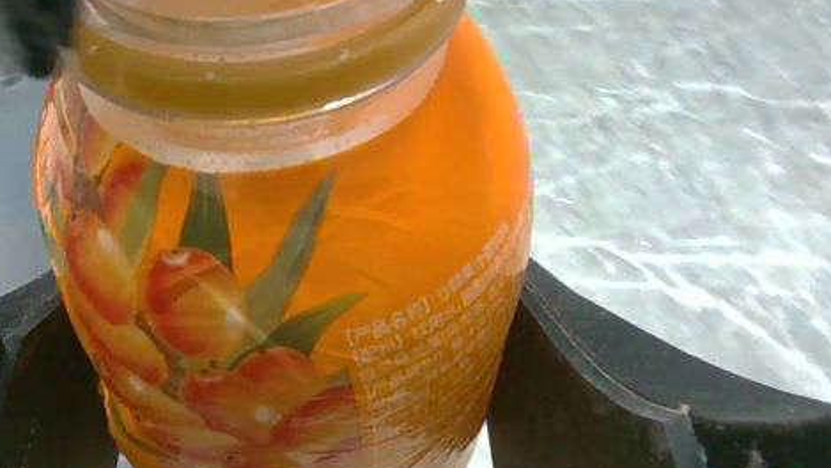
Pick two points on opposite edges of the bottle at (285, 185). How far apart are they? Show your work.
Actual span ≈ 5.4 cm
Edges: (48, 242), (524, 128)
Span in the image = √((524 − 48)² + (242 − 128)²) = 489 px
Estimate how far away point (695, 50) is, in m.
0.588
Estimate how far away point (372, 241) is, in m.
0.074
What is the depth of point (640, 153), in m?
0.552
